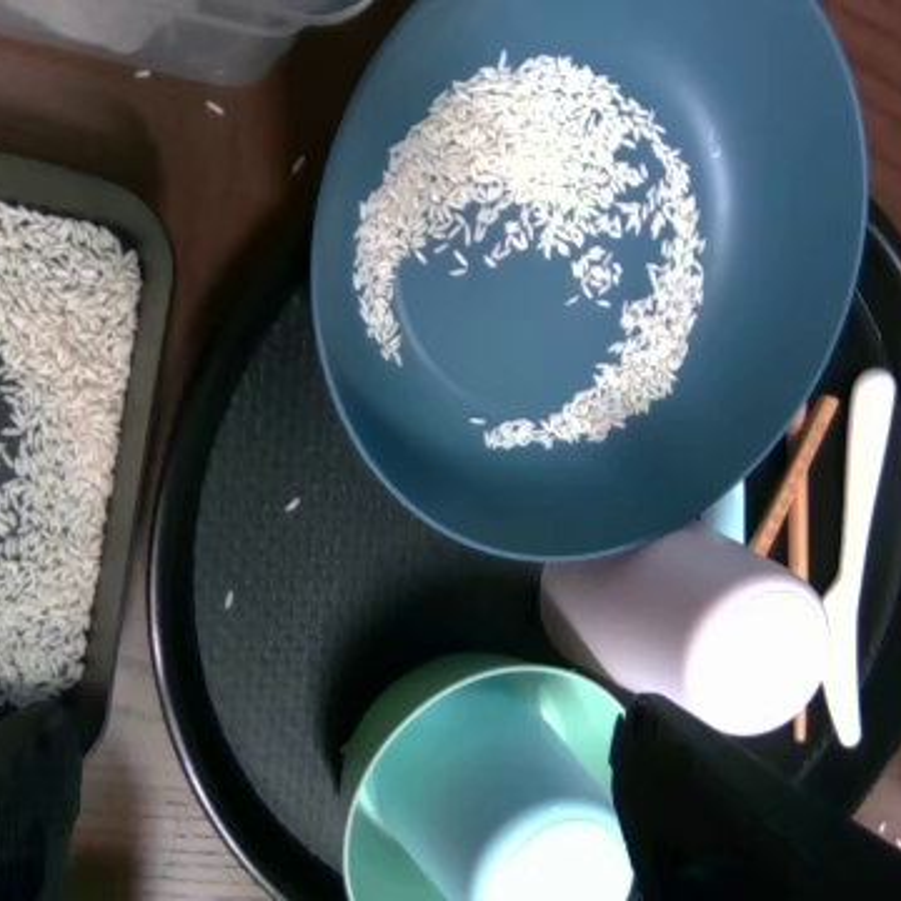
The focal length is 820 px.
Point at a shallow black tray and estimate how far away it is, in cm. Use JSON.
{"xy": [361, 596], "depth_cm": 30.5}
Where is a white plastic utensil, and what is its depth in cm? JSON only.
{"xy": [874, 386], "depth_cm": 34.9}
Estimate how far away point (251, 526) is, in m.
0.290
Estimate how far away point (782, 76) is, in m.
0.264
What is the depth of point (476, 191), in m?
0.275
